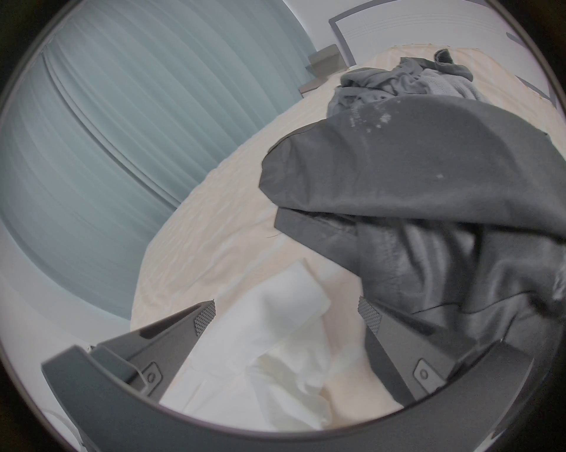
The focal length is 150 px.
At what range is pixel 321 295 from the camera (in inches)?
5.27

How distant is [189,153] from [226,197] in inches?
31.18

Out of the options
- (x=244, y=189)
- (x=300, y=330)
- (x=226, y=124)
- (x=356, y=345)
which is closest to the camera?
(x=356, y=345)

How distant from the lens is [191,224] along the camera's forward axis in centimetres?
45.7

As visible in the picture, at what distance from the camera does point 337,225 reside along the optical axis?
0.153 m

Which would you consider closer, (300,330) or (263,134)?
(300,330)

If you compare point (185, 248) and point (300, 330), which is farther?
point (185, 248)

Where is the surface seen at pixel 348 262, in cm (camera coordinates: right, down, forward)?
(6.0, 3.3, 13.0)

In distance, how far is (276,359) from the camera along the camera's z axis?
11.6 centimetres

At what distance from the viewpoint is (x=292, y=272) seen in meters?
0.164

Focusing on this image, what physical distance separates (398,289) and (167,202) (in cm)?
128.2

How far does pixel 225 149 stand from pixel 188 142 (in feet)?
0.849

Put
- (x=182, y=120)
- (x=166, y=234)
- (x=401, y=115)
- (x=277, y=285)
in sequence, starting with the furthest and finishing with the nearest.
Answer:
(x=182, y=120) > (x=166, y=234) > (x=277, y=285) > (x=401, y=115)

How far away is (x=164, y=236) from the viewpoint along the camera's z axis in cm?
61.4

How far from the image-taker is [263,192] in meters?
0.227

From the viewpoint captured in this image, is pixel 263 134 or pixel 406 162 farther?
pixel 263 134

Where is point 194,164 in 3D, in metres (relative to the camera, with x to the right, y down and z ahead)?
(-0.616, -0.430, 0.927)

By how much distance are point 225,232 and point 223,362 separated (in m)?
0.222

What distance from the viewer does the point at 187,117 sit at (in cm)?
75.4

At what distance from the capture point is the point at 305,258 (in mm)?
167

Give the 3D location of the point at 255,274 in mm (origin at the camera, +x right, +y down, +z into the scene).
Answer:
(-36, 63, 192)

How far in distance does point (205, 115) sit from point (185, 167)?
375mm

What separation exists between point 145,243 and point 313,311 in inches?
57.14
